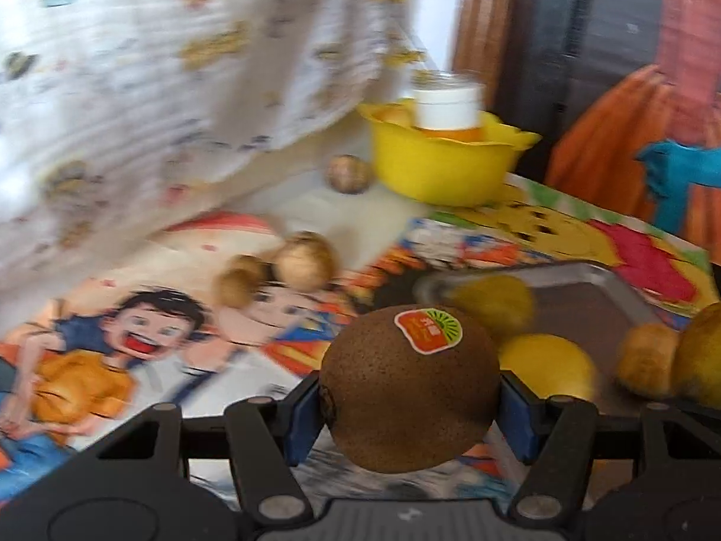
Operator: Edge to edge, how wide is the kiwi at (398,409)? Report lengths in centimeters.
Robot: 6 cm
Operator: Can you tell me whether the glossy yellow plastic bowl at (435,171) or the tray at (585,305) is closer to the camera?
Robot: the tray
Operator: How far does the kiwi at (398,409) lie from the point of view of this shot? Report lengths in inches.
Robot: 5 in
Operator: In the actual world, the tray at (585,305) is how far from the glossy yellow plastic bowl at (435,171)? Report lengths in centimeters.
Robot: 22 cm
